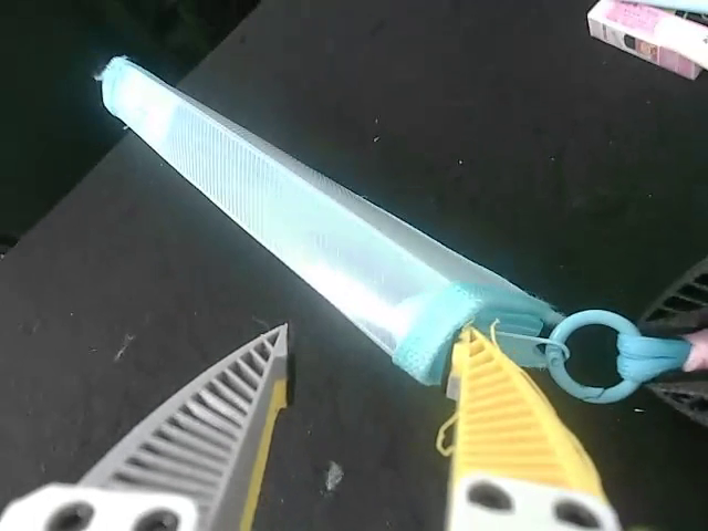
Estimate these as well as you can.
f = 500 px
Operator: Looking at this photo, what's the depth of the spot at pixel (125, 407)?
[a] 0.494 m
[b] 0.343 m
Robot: [b]
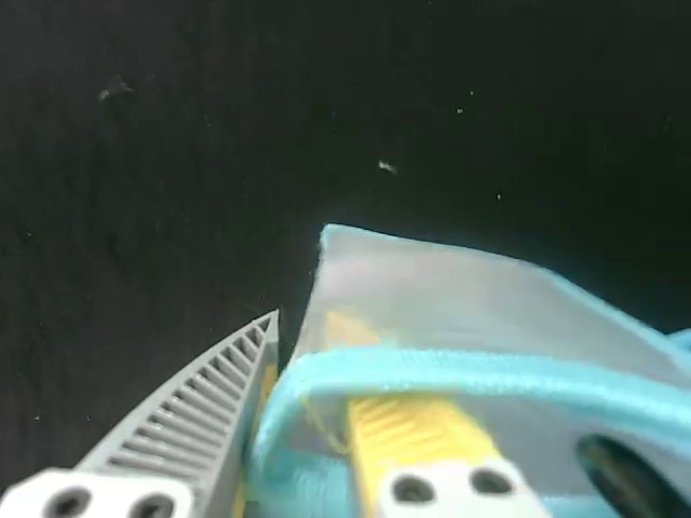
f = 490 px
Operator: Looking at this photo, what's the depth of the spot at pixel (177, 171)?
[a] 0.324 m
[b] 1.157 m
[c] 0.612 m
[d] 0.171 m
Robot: [a]
